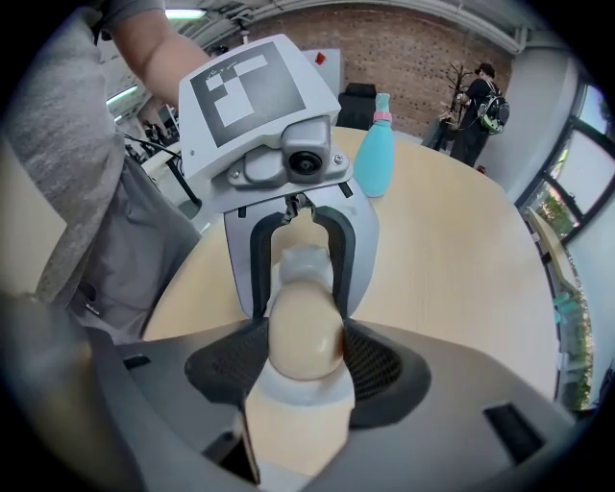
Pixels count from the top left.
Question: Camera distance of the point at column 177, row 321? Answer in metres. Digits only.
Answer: 0.178

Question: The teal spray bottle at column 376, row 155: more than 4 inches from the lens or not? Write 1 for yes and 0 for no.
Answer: 1

